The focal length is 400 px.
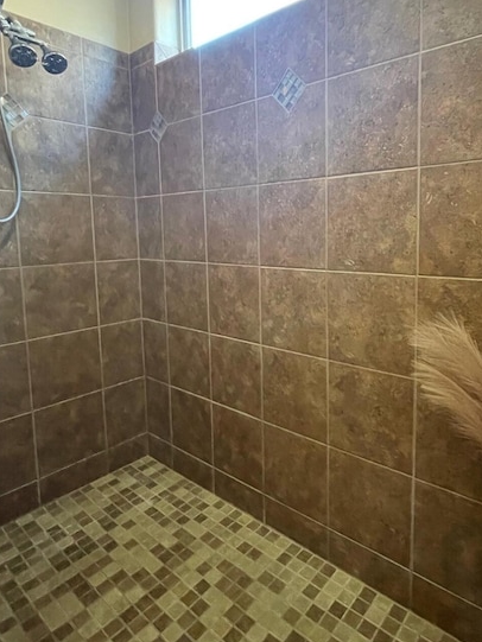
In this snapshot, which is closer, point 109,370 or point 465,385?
point 465,385

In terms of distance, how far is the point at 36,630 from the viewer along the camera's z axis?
128cm

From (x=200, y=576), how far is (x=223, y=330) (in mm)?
782

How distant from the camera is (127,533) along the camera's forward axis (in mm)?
1613

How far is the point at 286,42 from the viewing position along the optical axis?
3.72 feet

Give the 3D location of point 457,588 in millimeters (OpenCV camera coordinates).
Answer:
(577, 688, 1085)

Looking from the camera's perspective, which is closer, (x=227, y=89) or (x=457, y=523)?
(x=457, y=523)

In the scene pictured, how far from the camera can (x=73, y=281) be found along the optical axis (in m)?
1.72

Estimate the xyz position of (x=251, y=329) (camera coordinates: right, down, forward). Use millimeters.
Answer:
(48, 16, 1463)

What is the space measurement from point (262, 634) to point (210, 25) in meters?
2.12

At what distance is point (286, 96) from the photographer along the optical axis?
1170 millimetres

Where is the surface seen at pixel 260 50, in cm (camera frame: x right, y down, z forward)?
(7, -89, 121)

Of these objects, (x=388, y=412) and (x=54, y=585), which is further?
(x=54, y=585)

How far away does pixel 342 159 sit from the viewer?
1076 millimetres

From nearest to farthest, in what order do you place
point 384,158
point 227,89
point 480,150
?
point 480,150, point 384,158, point 227,89

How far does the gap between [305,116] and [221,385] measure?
1033 millimetres

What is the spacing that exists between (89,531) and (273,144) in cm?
153

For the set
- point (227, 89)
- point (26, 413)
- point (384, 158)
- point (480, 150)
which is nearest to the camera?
point (480, 150)

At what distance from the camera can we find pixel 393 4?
896 millimetres

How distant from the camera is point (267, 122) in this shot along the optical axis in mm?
1239

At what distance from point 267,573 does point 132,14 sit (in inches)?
87.5

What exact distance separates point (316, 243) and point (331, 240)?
2.2 inches

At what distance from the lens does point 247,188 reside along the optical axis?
1346mm
